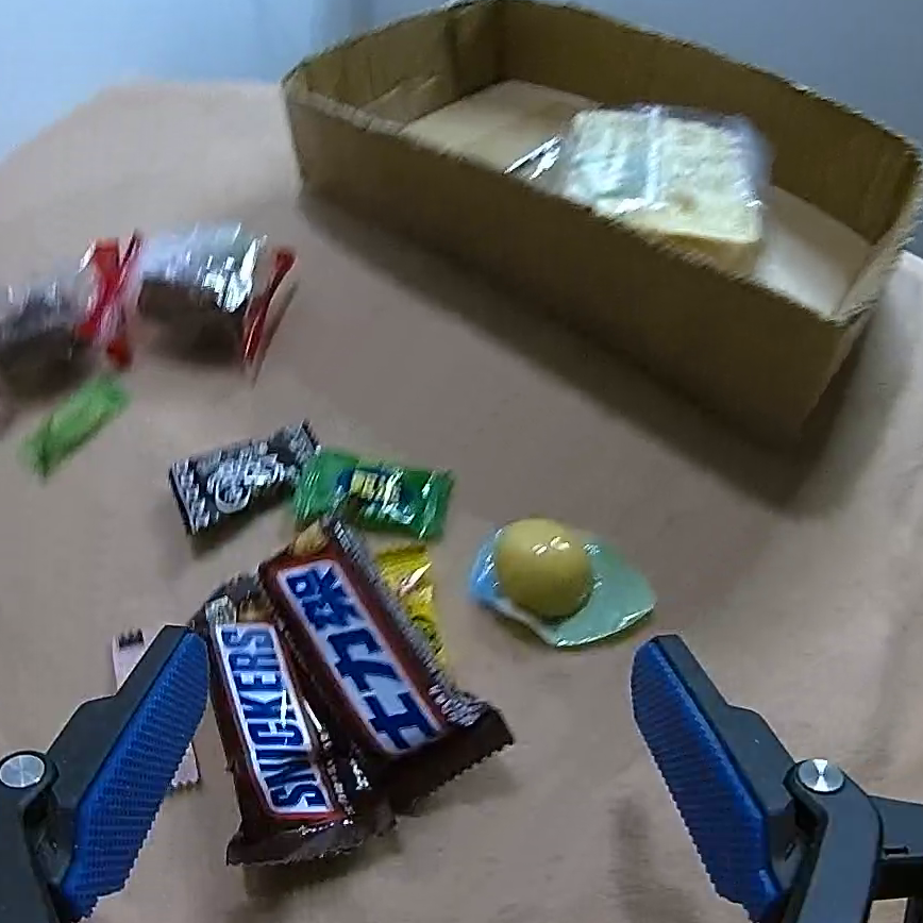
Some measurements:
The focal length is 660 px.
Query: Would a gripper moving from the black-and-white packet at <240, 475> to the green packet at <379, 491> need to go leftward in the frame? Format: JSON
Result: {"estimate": "no"}
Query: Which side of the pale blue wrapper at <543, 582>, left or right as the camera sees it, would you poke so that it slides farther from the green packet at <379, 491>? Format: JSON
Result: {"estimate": "left"}
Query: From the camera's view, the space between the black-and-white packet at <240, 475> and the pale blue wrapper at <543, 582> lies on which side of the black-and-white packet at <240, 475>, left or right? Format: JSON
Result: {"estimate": "right"}
